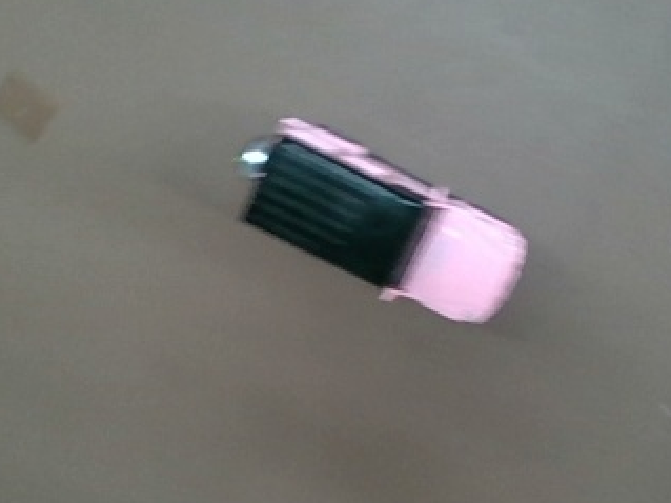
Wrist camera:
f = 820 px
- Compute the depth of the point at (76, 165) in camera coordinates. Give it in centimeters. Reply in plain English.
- In this image, the depth of the point at (76, 165) is roughly 41.0 centimetres.
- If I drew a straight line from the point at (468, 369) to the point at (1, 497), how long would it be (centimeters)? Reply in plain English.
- Measured in 3D, the distance from the point at (468, 369) to the point at (1, 497) is 25.9 centimetres.
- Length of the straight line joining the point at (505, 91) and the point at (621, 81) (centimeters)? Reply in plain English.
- The segment joining the point at (505, 91) and the point at (621, 81) has a length of 5.4 centimetres.
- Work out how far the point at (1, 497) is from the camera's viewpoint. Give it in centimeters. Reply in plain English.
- The point at (1, 497) lies at roughly 44.5 centimetres from the camera.
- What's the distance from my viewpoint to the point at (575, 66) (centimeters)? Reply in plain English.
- The distance from the camera to the point at (575, 66) is 37.1 centimetres.
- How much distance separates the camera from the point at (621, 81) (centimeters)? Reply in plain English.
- Measured from the camera, the point at (621, 81) is 36.9 centimetres away.
